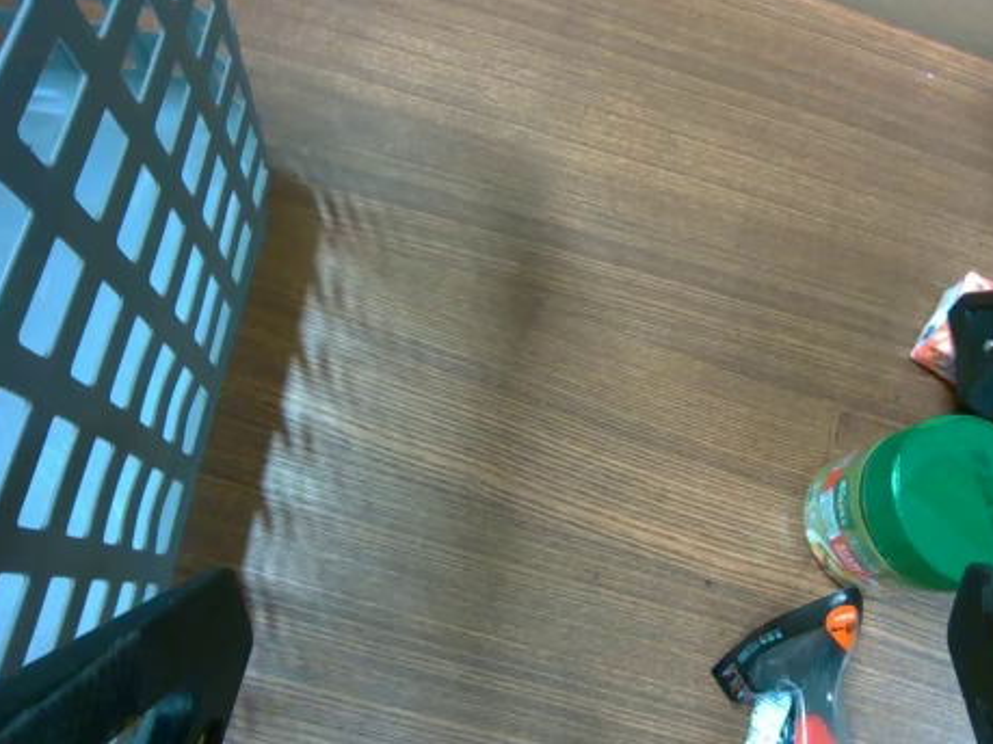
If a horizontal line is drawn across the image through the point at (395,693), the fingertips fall above it.
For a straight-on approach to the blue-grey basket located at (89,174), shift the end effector 125 millimetres left and 38 millimetres up.
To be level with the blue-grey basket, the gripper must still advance 101 millimetres.
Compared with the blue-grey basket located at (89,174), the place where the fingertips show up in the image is lower.
